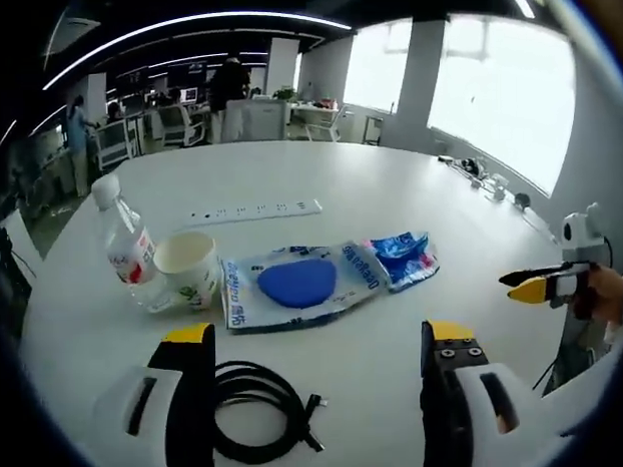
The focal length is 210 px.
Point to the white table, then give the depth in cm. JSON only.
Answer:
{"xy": [291, 179], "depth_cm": 55.3}

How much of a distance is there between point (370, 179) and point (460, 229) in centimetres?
31.1

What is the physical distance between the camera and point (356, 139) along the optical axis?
11.537 feet

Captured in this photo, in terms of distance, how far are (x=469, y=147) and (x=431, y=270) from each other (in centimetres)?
223.2

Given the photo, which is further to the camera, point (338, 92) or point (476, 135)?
point (338, 92)

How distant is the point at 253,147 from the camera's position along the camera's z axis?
0.773 metres

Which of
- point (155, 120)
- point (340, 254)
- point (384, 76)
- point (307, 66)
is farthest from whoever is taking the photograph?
point (307, 66)

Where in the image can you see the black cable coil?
[253, 410]

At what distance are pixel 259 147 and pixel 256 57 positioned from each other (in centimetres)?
547.2

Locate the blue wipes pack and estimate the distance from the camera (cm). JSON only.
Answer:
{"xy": [404, 257], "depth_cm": 32.1}

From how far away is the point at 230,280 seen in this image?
0.815 feet

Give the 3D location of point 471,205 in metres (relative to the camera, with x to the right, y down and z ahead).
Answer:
(0.590, -0.102, 0.616)

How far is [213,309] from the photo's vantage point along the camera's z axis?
0.235 meters

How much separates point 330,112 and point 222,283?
334.7cm

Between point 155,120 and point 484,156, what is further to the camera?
point 155,120

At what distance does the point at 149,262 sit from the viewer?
177mm

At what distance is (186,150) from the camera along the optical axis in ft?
2.397

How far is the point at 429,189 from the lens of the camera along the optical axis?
2.118ft

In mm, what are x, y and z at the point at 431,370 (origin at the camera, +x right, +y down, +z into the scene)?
(48, 56, 62)

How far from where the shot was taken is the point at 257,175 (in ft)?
1.814
